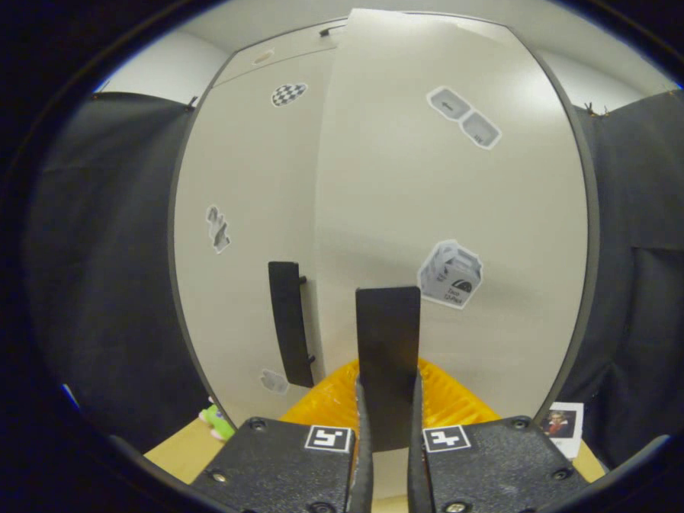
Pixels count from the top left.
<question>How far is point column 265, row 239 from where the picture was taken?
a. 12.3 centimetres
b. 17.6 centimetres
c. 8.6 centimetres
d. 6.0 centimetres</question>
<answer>b</answer>
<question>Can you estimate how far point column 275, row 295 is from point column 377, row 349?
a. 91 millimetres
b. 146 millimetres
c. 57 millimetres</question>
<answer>a</answer>
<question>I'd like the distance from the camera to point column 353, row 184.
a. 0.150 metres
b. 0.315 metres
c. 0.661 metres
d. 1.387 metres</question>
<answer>a</answer>
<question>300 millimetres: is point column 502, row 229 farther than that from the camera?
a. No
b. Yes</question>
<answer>a</answer>
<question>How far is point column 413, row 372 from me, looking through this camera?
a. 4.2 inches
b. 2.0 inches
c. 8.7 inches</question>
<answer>a</answer>
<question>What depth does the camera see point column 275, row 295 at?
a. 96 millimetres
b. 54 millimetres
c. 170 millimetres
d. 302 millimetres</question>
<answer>c</answer>
